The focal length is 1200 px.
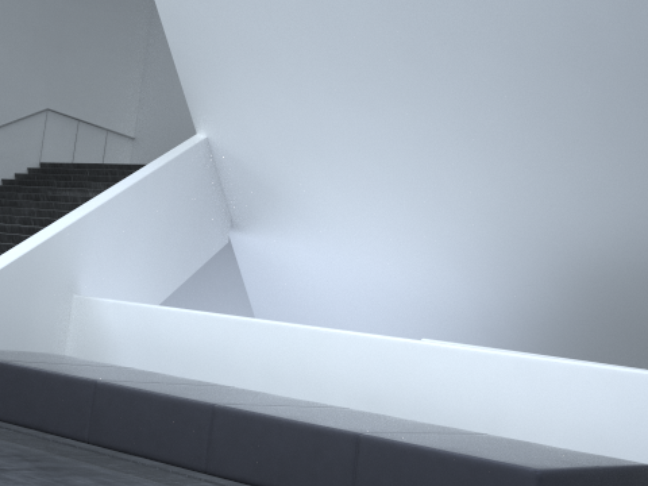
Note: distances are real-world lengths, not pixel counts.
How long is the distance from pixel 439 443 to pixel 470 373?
13.1 ft

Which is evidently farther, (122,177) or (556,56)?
(122,177)

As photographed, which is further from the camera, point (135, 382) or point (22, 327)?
point (22, 327)

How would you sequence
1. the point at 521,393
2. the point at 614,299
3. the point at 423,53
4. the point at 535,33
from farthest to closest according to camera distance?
the point at 614,299 > the point at 423,53 > the point at 535,33 > the point at 521,393

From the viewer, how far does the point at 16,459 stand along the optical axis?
26.5ft

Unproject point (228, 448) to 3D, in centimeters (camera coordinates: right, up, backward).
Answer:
(-60, -128, -753)

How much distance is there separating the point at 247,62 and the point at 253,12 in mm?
1089

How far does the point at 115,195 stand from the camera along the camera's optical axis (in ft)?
50.2

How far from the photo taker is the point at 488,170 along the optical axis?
14.0 m

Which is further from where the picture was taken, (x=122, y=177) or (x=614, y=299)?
(x=122, y=177)

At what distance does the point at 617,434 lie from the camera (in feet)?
32.7

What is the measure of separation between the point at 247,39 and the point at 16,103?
30.0 ft

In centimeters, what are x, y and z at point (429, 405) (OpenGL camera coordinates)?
(96, -148, -1112)

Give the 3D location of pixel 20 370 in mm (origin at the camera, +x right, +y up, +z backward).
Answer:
(-2252, -946, -8881)

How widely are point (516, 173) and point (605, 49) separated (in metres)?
2.61

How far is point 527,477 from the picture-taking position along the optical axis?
6264 mm

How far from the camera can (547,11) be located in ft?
37.6

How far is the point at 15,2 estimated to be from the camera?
2277 cm

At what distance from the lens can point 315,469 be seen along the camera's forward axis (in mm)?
7101

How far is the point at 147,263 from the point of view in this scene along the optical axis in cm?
1658

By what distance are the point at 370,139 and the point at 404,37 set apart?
223cm

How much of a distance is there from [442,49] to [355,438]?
22.6 feet

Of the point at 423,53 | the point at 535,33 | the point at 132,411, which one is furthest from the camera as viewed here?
the point at 423,53
